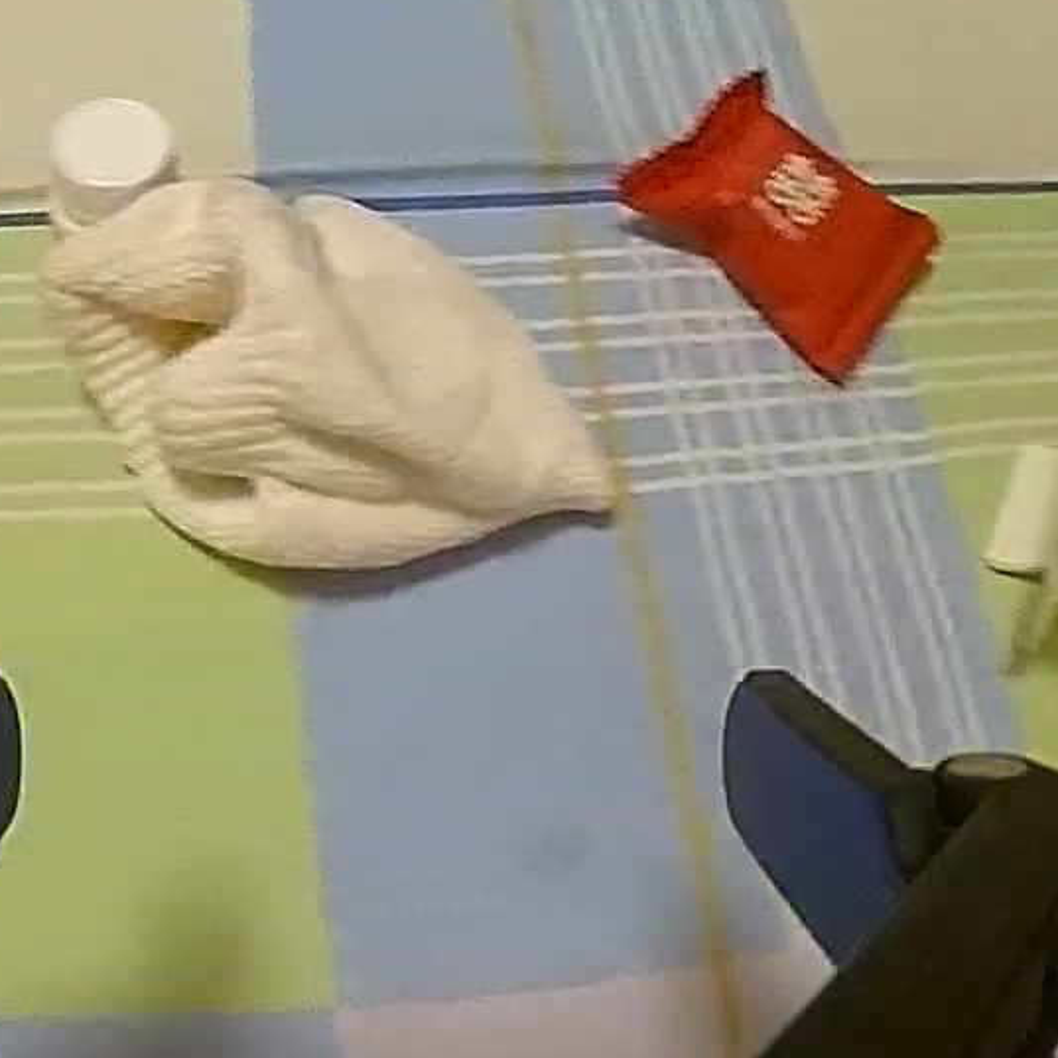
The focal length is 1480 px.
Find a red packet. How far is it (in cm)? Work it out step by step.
Pixel: (822, 251)
Edge pixels: (688, 134), (890, 310)
Apparent size = √((890 - 688)² + (310 - 134)²) = 268 px
Actual size ≈ 6.2 cm
Distance from the camera = focal length × actual size / apparent size = 1480 × 6.2 / 268 = 34.2 cm
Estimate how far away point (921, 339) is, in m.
0.332
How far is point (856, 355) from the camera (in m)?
0.323
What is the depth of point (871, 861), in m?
0.105
